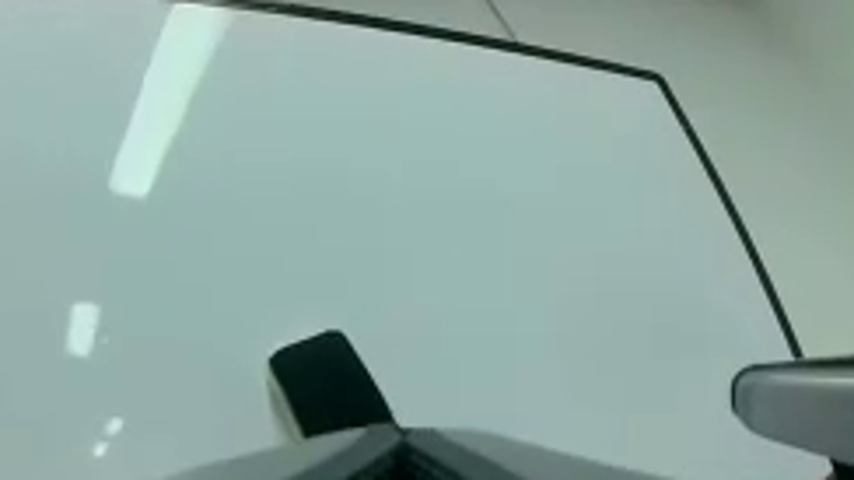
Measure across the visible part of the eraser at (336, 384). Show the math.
True size ≈ 5.3 cm
Endpoints: (289, 411), (366, 369)
Size in pixels = √((366 − 289)² + (411 − 369)²) = 88 px
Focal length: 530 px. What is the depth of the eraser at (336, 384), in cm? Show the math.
Distance = focal length × true size / size in pixels = 530 × 5.3 / 88 = 31.9 cm
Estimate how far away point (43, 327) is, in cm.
31.1
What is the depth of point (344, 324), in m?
0.384
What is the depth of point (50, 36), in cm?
44.2
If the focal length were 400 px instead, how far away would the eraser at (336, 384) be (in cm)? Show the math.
Distance = focal length × true size / size in pixels = 400 × 5.3 / 88 = 24.1 cm
